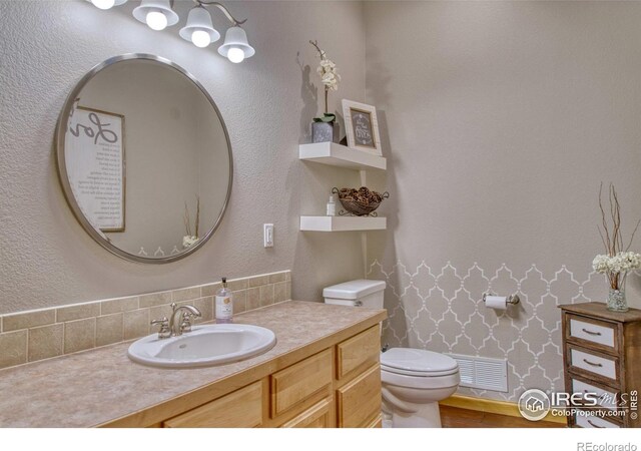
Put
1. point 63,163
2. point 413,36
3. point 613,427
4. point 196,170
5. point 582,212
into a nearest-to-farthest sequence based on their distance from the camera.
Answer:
1. point 63,163
2. point 196,170
3. point 613,427
4. point 582,212
5. point 413,36

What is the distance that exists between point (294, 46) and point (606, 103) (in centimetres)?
174

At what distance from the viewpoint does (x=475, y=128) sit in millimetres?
2672

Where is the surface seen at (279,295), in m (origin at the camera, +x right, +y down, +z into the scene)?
(-0.20, 0.34, 2.08)

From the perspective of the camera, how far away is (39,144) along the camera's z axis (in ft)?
4.02

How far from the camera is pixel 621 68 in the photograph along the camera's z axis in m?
2.32

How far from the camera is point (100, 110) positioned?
4.50 feet

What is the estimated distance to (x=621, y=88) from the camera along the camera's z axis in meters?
2.31

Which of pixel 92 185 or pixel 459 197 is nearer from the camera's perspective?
pixel 92 185

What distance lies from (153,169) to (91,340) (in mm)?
604

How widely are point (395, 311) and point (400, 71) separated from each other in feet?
5.39

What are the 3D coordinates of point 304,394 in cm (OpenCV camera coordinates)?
(-5, 53, 135)

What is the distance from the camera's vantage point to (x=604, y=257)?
2.21m

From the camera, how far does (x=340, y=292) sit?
2318mm

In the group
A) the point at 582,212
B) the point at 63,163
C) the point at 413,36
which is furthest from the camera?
the point at 413,36

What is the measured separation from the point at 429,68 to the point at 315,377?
7.31ft

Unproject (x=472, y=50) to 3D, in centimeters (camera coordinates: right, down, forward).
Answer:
(96, -111, 270)

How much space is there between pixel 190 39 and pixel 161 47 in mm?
128

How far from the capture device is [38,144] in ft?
4.01

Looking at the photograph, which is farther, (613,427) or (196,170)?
(613,427)

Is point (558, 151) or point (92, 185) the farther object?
point (558, 151)

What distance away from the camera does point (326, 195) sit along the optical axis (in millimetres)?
2506

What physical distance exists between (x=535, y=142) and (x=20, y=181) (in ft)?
8.24
